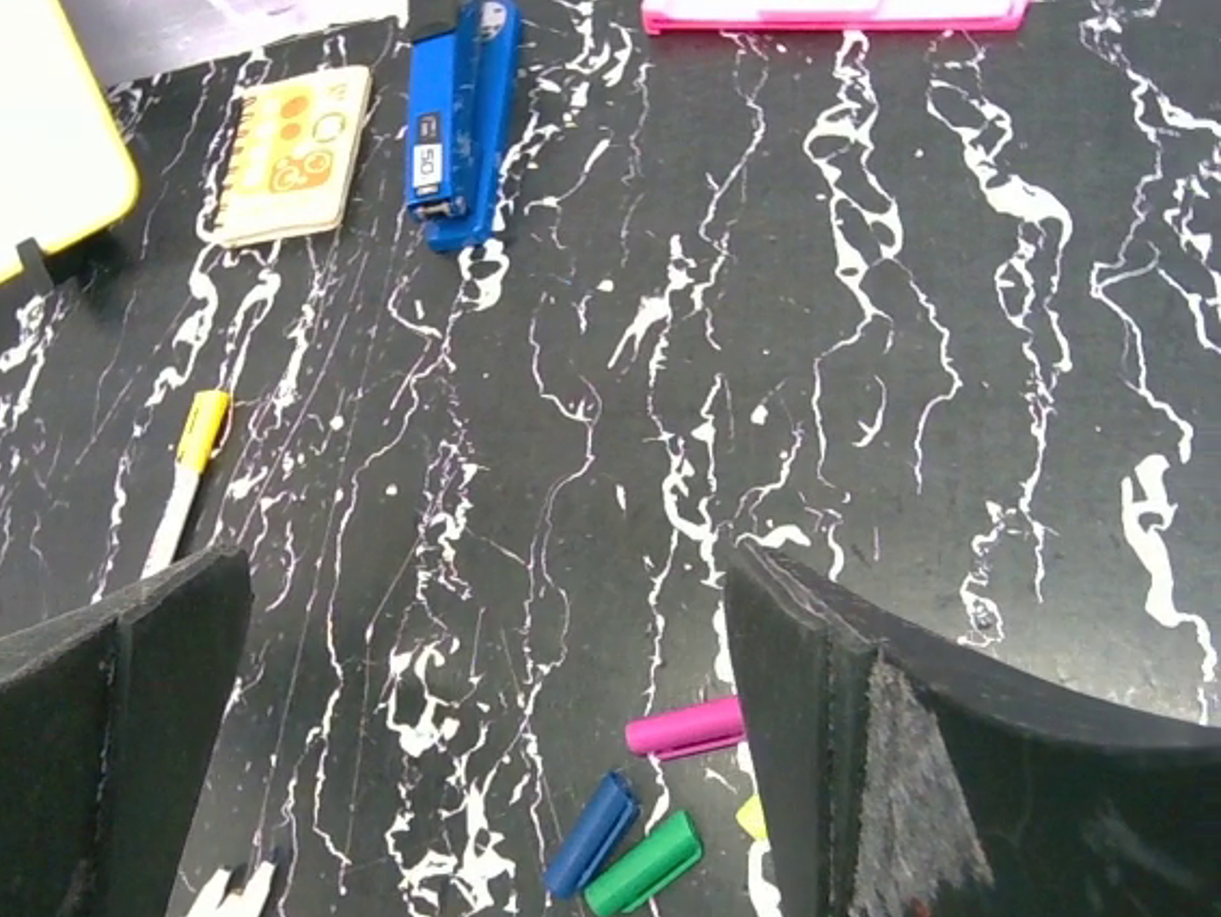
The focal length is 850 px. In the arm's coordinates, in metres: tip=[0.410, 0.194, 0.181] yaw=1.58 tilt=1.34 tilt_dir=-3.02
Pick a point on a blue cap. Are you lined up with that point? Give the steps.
Blue cap: at (613, 808)
Spot straight below the gripper: (695, 699)
Error right in the image ≈ -0.027 m
Error up in the image ≈ -0.034 m
Image right, in the arm's axes = (cos(yaw), sin(yaw)) = (cos(1.58), sin(1.58)) = (-0.009, 1.000)
Image up, in the arm's axes = (-sin(yaw), cos(yaw)) = (-1.000, -0.009)
Move = error right × image right + error up × image up = -0.027 × (-0.009, 1.000) + (-0.034) × (-1.000, -0.009) = (0.034, -0.027) m
New position = tip + move = (0.410, 0.194) + (0.034, -0.027) = (0.444, 0.167) m
Distance to move = √(0.034² + (-0.027)²) = 0.043 m
Lined up (within 0.02 m)? 0.043 ≥ 0.02, so no
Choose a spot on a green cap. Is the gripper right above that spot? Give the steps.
Green cap: at (671, 846)
Spot straight below the gripper: (695, 699)
Error right in the image ≈ -0.009 m
Error up in the image ≈ -0.045 m
Image right, in the arm's axes = (cos(yaw), sin(yaw)) = (cos(1.58), sin(1.58)) = (-0.009, 1.000)
Image up, in the arm's axes = (-sin(yaw), cos(yaw)) = (-1.000, -0.009)
Move = error right × image right + error up × image up = -0.009 × (-0.009, 1.000) + (-0.045) × (-1.000, -0.009) = (0.045, -0.009) m
New position = tip + move = (0.410, 0.194) + (0.045, -0.009) = (0.455, 0.185) m
Distance to move = √(0.045² + (-0.009)²) = 0.046 m
Lined up (within 0.02 m)? 0.046 ≥ 0.02, so no
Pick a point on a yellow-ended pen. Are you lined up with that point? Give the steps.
Yellow-ended pen: at (212, 404)
Spot straight below the gripper: (695, 699)
Error right in the image ≈ -0.219 m
Error up in the image ≈ 0.153 m
Image right, in the arm's axes = (cos(yaw), sin(yaw)) = (cos(1.58), sin(1.58)) = (-0.009, 1.000)
Image up, in the arm's axes = (-sin(yaw), cos(yaw)) = (-1.000, -0.009)
Move = error right × image right + error up × image up = -0.219 × (-0.009, 1.000) + 0.153 × (-1.000, -0.009) = (-0.151, -0.220) m
New position = tip + move = (0.410, 0.194) + (-0.151, -0.220) = (0.259, -0.026) m
Distance to move = √((-0.151)² + (-0.220)²) = 0.267 m
Lined up (within 0.02 m)? 0.267 ≥ 0.02, so no
